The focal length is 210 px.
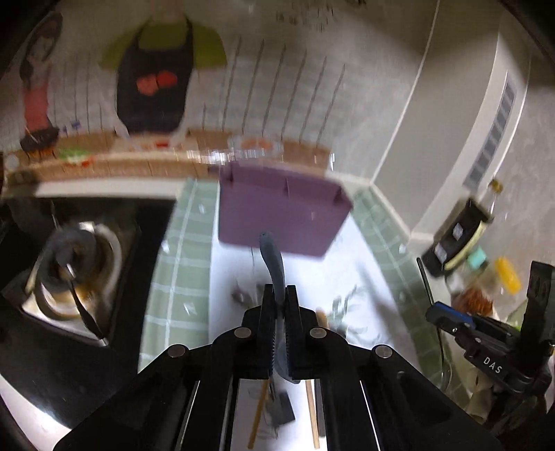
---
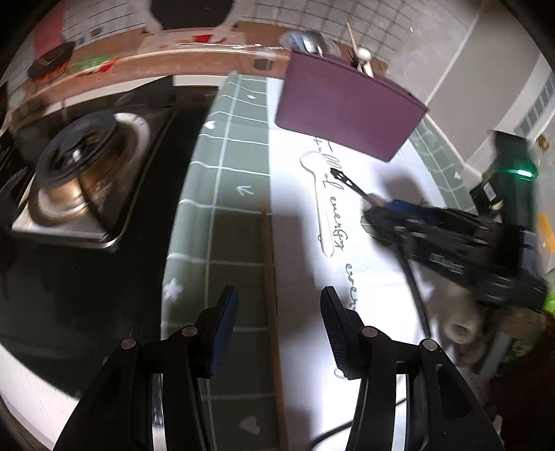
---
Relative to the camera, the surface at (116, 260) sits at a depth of 5.0 inches.
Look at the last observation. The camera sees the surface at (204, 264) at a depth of 5.7 inches.
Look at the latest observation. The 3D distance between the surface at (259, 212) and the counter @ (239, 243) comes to 1.3 inches.
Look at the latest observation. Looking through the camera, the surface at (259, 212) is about 7.1 inches away.
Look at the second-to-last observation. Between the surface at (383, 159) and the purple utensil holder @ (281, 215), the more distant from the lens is the surface at (383, 159).
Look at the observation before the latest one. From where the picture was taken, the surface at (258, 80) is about 12.6 inches away.
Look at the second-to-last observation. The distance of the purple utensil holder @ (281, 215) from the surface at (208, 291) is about 5.6 inches.
